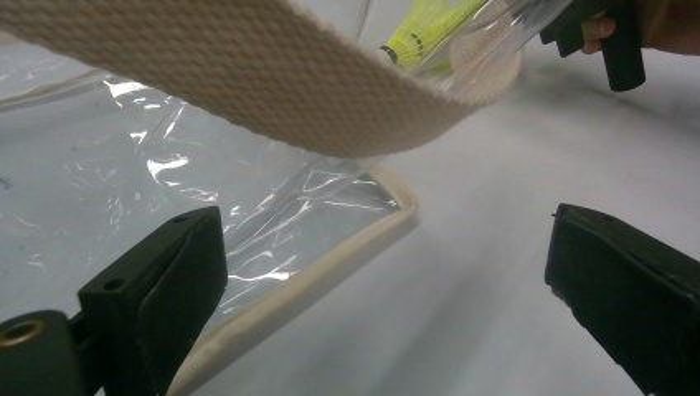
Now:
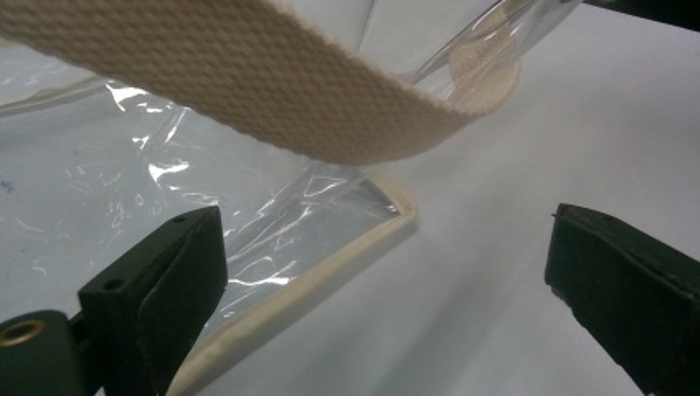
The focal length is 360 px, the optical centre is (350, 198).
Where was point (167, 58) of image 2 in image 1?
[156, 46]
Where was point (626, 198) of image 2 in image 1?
[629, 192]
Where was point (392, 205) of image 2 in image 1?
[392, 200]
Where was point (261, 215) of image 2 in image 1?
[260, 209]
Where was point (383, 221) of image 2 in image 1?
[383, 216]
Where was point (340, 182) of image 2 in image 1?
[340, 177]
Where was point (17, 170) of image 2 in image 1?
[14, 166]
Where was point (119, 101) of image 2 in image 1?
[116, 96]
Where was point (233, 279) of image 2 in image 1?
[232, 275]
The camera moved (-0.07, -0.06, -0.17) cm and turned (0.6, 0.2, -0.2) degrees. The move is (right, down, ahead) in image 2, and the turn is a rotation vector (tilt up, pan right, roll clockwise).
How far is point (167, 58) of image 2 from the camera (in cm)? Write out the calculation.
Match in image 1: (156, 46)
Lens distortion: small
Corrected for the turn = (156, 46) rotated by (-0.6, -0.2, 0.2) degrees = (156, 49)
Disparity in x = 156 - 167 = -11 px
Pixels from centre = 156 - 350 = -194 px
Depth = (focal length * move right - pixels from centre * move ahead) / disparity = (360 * (-0.07) - (-194) * (-0.17)) / (-11) = (-25.2 - 32.98) / (-11) = -58.18 / (-11) = 5.3 cm
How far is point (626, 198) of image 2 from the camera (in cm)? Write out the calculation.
Match in image 1: (629, 192)
Lens distortion: small
Corrected for the turn = (629, 192) rotated by (-0.6, -0.2, 0.2) degrees = (627, 197)
Disparity in x = 627 - 626 = 1 px, too small to triangulate
Depth by eye ≈ 22.3 cm
